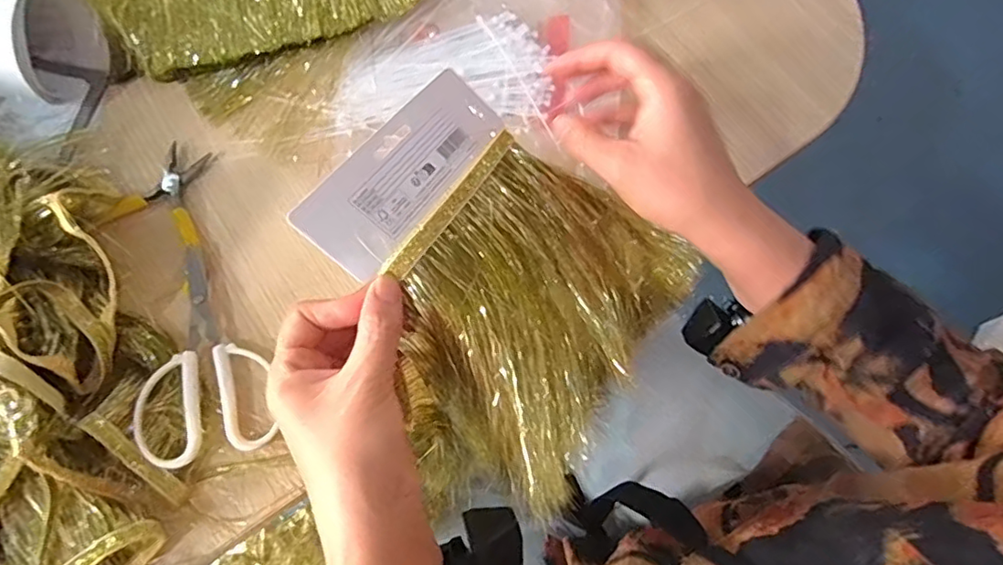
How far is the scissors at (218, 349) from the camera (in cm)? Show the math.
Opposite edges: (189, 246), (188, 464)
Real size across the view ~ 14.4 cm
Size in the image = sqrt((189 - 188)**2 + (464 - 246)**2) = 218 px
Focal length ~ 580 px
Depth = focal length * real size / size in the image = 580 * 14.4 / 218 = 38.3 cm
